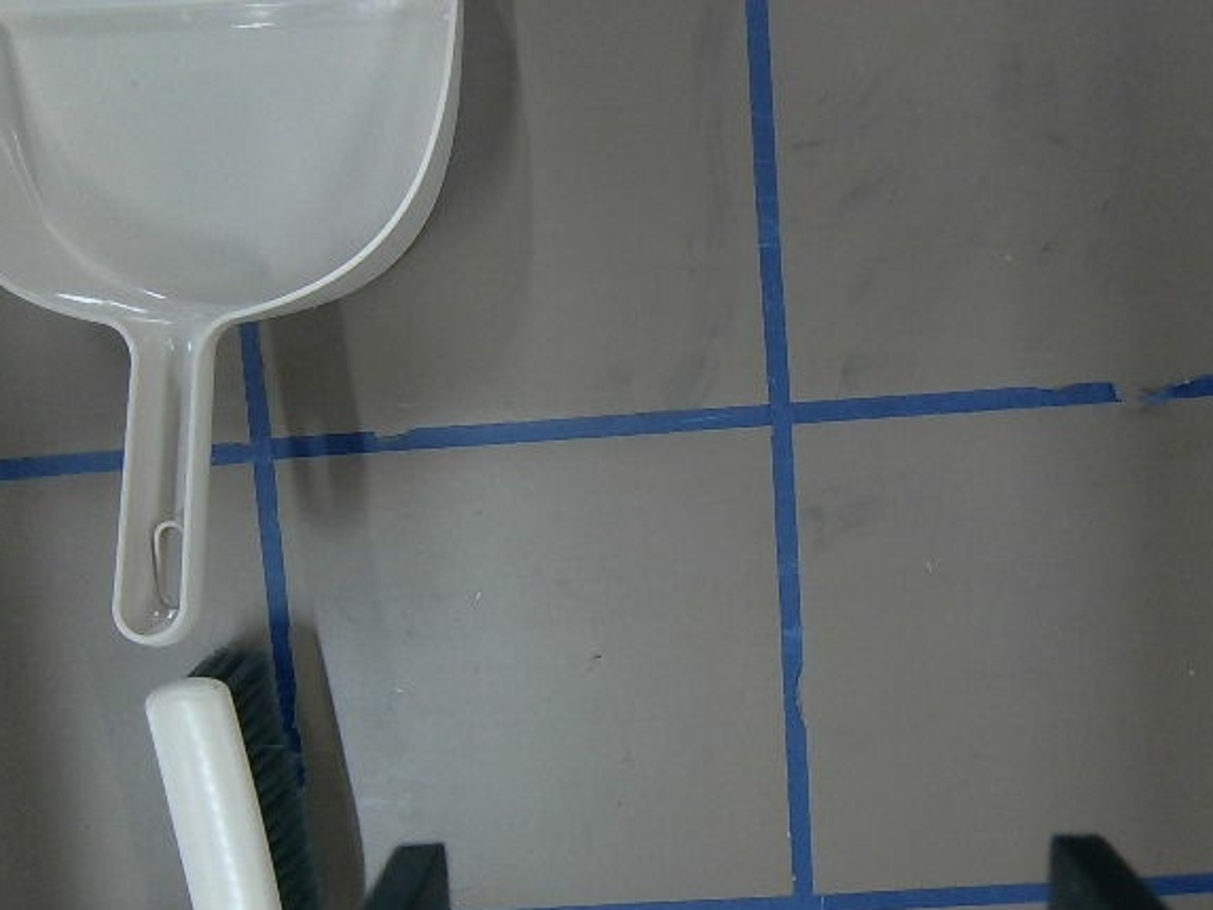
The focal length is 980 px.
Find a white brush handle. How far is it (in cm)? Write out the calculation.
Position in the image: (191, 714)
Edge pixels: (179, 842), (261, 822)
Size in the image = √((261 − 179)² + (842 − 822)²) = 84 px
Physical size ≈ 3.6 cm
Distance = focal length × physical size ÷ size in the image = 980 × 3.6 ÷ 84 = 42.0 cm
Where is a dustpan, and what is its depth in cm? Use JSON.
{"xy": [214, 164], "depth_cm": 44.6}
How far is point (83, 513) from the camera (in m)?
0.47
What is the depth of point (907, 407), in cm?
45.0
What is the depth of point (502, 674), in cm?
46.9
